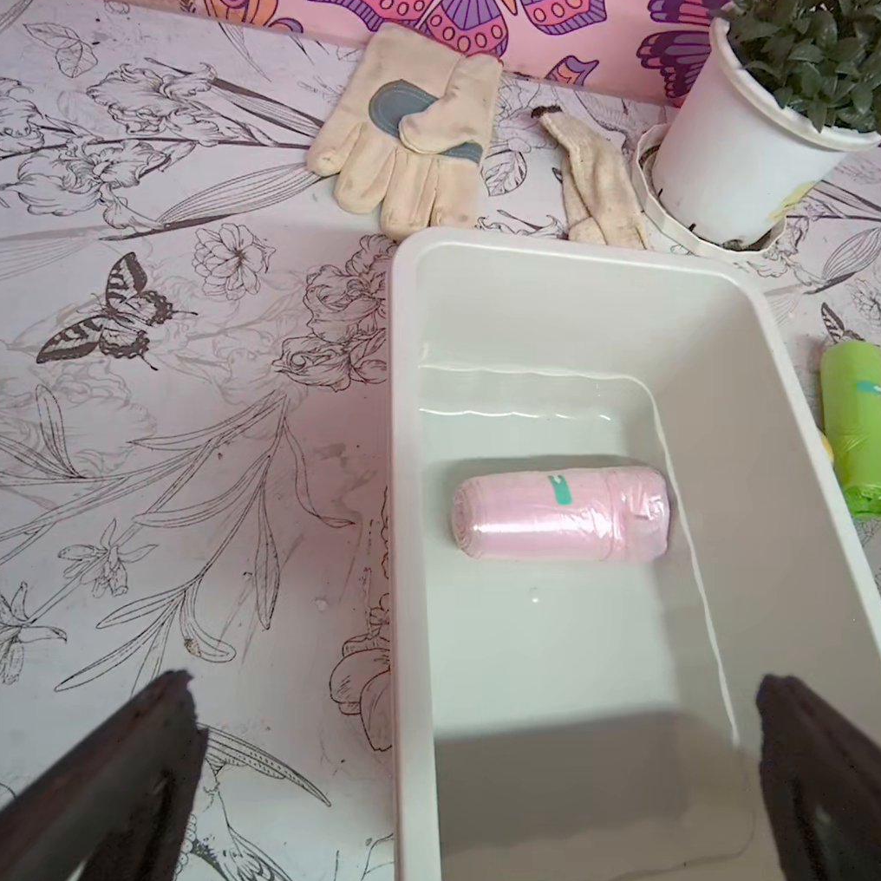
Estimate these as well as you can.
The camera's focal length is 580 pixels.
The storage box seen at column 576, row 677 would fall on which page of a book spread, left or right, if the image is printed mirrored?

left

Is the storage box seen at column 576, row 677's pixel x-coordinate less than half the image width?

no

